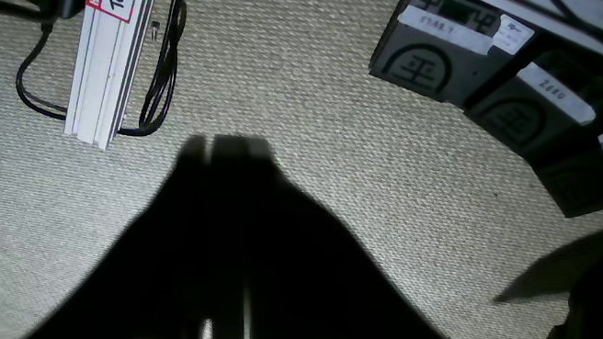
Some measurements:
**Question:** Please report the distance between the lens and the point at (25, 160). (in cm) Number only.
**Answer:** 76.2

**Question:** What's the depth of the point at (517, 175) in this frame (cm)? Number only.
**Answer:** 68.8

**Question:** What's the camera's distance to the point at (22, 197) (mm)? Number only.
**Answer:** 803

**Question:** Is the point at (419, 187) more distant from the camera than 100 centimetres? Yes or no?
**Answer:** no

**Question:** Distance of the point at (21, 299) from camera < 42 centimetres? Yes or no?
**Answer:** no

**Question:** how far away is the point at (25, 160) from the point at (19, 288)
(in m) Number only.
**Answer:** 0.328

